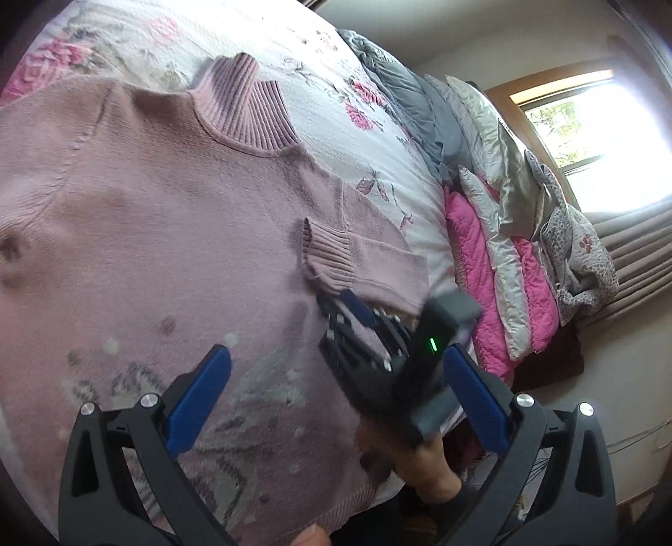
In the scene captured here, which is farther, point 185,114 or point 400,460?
point 185,114

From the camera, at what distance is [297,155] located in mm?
303

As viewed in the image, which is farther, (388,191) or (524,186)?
(524,186)

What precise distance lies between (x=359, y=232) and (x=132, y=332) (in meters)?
0.321

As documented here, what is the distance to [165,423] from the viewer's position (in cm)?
6.1

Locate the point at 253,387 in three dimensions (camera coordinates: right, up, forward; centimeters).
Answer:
(-7.4, -9.7, 20.3)

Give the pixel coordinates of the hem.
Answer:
(336, 508)

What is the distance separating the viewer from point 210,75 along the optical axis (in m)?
0.221

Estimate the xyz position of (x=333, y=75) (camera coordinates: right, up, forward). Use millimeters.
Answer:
(-10, 498, 499)

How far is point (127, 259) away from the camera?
147mm

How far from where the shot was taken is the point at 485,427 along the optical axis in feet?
0.235

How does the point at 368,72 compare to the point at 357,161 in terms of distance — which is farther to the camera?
the point at 368,72

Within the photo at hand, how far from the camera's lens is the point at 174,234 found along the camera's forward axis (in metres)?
0.183

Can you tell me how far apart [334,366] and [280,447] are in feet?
0.340

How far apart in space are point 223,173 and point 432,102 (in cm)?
105.1

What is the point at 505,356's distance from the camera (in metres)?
0.659

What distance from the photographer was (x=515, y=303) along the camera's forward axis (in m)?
0.653

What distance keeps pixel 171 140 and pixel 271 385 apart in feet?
0.837
